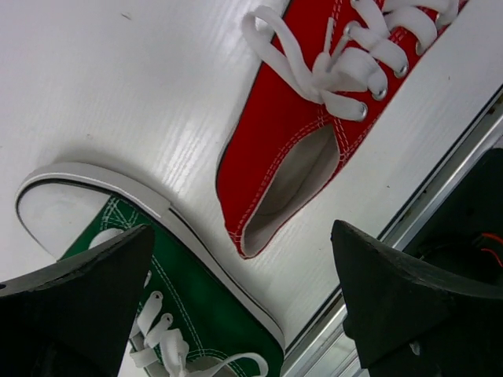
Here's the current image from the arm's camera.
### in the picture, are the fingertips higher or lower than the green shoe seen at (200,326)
higher

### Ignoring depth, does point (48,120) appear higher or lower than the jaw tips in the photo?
higher

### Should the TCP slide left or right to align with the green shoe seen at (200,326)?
left

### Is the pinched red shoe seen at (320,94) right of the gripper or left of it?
right

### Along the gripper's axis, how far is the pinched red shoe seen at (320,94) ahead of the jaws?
6 cm

